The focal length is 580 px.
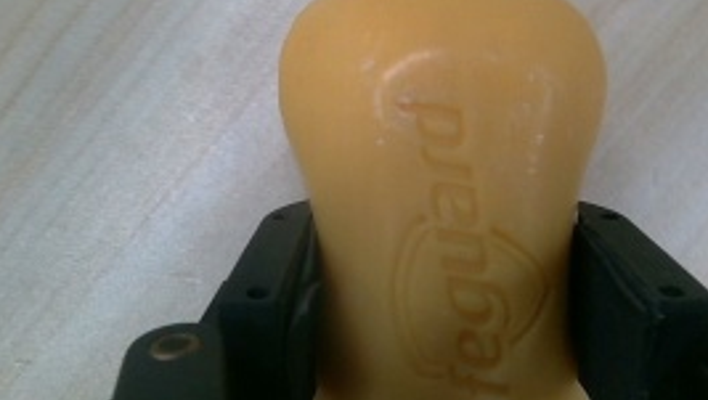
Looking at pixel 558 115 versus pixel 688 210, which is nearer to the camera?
pixel 558 115

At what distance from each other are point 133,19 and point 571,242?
0.084 m

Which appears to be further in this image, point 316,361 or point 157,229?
point 157,229

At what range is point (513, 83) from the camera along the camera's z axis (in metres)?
0.074

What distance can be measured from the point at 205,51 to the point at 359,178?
0.149 feet

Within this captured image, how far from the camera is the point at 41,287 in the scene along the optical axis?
0.356 feet

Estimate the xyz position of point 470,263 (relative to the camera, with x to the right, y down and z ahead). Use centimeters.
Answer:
(1.5, 0.8, 7.5)

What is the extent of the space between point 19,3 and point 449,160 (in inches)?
3.25

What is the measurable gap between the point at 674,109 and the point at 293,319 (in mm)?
83

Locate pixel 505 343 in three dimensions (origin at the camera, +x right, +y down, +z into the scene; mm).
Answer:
(21, 20, 78)

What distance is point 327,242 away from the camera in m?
0.085

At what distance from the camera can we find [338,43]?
0.254 feet

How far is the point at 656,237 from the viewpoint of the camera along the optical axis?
0.355 ft

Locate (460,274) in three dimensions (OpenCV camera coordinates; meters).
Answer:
(0.014, 0.010, 0.075)

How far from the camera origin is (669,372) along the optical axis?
0.218 feet

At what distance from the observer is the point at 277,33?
0.105m

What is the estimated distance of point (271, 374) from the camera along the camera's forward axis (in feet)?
0.231

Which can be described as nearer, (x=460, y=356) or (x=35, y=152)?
(x=460, y=356)

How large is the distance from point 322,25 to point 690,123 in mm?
75

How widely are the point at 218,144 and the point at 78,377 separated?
0.169 ft

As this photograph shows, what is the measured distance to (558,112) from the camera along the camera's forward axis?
0.076m
